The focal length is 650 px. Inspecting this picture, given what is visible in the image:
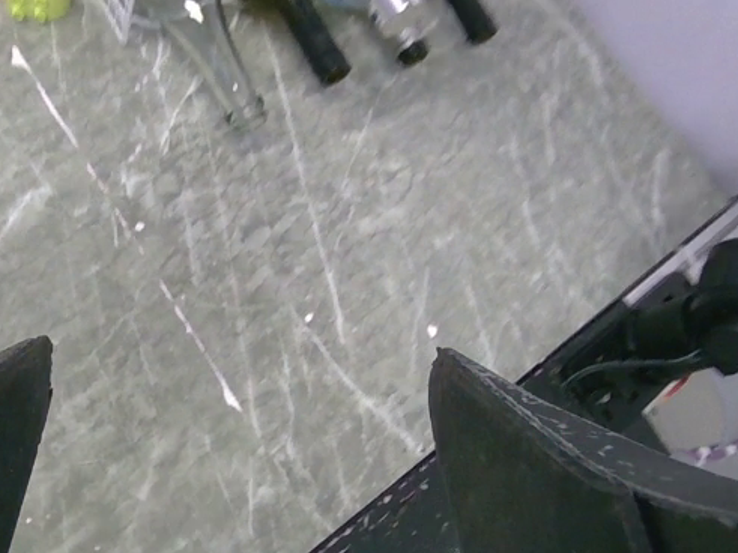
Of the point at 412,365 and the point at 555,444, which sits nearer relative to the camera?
the point at 555,444

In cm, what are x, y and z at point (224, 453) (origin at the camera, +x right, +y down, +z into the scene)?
(-9.7, 11.9, 42.7)

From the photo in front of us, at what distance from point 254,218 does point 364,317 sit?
116 millimetres

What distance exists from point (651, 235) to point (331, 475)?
0.432 m

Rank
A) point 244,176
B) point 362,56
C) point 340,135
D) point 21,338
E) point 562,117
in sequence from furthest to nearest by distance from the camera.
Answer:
point 562,117 > point 362,56 > point 340,135 > point 244,176 > point 21,338

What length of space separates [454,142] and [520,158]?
0.073m

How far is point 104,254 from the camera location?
1.429 ft

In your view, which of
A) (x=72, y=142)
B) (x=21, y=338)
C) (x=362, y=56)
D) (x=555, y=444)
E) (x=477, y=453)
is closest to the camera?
(x=555, y=444)

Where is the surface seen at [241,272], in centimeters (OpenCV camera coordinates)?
(-9.7, -0.3, 48.0)

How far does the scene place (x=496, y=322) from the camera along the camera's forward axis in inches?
22.51

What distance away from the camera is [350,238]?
0.535m

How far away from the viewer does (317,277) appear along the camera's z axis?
0.508m

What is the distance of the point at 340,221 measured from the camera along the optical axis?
0.537 meters

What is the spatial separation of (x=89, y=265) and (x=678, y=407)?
523mm

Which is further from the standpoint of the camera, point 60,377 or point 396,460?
point 396,460

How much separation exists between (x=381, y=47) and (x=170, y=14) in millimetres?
220

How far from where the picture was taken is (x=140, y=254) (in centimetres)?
44.8

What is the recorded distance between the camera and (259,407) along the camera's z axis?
450 millimetres

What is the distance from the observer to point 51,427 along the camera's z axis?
38.1cm

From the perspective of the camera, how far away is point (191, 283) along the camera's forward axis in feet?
1.503

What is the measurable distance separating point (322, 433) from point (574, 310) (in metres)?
0.276

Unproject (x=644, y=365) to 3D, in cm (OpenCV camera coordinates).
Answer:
(22.9, 7.6, 59.0)

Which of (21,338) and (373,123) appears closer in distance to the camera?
(21,338)
